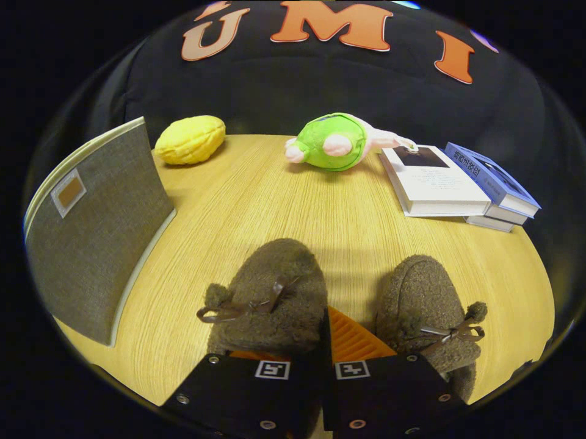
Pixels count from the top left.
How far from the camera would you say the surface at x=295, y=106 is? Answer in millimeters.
527 mm, roughly.
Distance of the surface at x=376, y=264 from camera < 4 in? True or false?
False.
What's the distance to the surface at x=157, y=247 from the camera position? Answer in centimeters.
The depth is 24.1 cm.
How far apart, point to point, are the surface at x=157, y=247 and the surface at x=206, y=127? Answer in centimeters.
It's about 30.6 cm.
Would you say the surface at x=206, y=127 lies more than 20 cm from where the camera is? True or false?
True.
